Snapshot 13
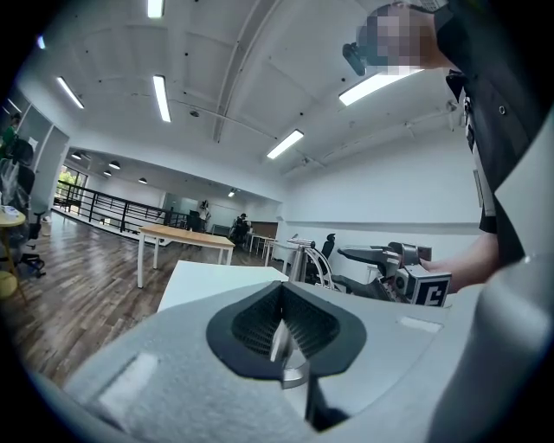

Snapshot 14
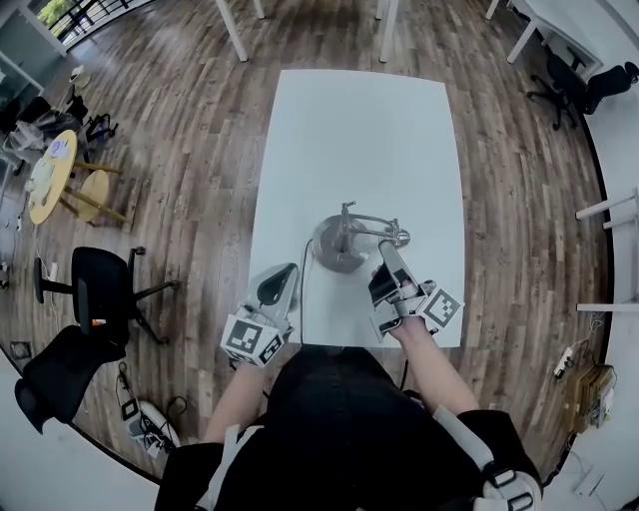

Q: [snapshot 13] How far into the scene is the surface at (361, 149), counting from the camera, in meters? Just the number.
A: 2.35
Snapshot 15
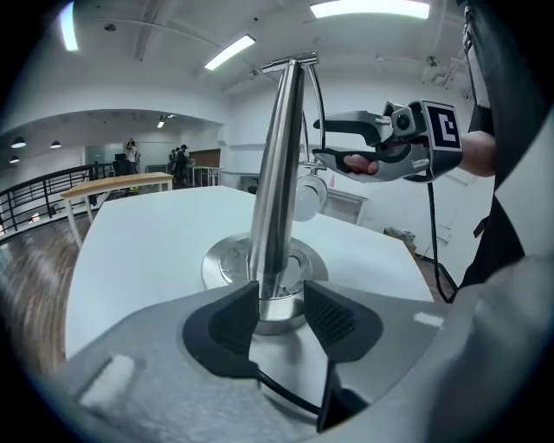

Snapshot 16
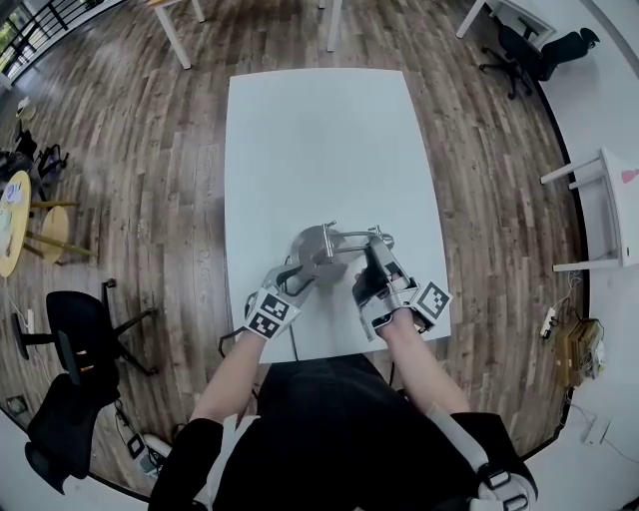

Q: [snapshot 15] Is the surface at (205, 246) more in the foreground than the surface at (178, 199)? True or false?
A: true
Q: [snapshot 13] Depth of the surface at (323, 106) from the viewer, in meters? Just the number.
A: 1.86
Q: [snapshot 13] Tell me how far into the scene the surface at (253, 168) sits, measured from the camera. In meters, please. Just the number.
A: 3.98
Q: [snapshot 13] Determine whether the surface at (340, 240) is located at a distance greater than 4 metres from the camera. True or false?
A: false
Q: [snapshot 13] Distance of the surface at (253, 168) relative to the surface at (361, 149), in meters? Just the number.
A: 3.07
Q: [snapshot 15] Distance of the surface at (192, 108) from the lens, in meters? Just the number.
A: 2.33
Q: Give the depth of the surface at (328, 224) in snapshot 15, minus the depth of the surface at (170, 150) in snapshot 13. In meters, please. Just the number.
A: -2.37
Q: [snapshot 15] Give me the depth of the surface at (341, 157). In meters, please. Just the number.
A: 0.14
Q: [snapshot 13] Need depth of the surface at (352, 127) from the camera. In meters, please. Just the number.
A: 2.06
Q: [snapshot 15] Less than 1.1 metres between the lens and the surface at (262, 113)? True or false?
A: false
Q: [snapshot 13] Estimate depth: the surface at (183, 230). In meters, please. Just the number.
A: 1.78
